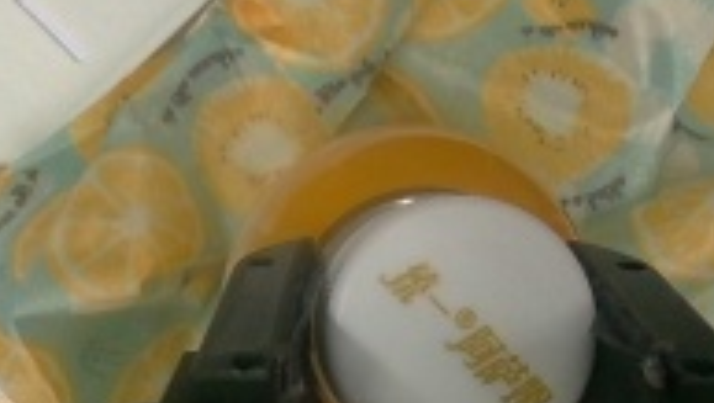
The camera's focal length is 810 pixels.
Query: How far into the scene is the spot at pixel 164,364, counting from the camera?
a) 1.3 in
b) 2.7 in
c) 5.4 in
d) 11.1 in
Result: d)
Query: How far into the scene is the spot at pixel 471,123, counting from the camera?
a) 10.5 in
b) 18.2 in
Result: a)
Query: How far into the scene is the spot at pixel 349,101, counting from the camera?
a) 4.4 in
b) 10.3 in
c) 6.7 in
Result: b)
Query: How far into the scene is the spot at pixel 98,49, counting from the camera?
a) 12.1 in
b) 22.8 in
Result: a)
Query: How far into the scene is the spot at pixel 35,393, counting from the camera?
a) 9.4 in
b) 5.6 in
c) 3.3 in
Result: a)
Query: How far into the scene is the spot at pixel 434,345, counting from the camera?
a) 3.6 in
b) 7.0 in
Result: a)
